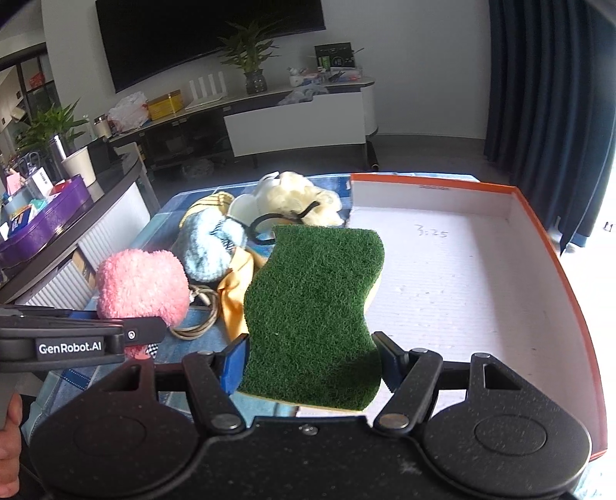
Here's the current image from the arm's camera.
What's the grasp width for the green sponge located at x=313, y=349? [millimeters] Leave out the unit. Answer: 55
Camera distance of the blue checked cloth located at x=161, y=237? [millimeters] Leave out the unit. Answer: 414
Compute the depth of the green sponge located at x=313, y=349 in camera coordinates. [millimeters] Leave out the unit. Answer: 120
